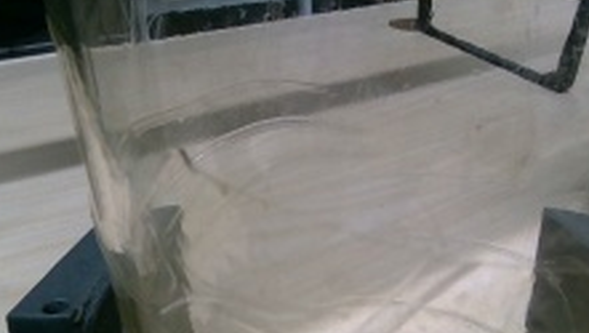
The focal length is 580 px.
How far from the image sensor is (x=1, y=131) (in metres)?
0.405

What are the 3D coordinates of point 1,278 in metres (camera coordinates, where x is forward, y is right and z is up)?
(0.269, -0.137, -0.052)

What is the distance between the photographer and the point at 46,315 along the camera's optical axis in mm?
69

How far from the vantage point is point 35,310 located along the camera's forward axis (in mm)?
71

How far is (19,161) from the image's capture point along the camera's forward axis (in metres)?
0.368

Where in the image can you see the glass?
(345, 297)

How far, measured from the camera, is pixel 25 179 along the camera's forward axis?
34.8 centimetres

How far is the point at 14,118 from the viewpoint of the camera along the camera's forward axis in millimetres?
425

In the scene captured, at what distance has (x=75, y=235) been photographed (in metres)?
0.297

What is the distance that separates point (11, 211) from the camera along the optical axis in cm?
31.8

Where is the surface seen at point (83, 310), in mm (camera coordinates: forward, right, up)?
(72, -26, -18)
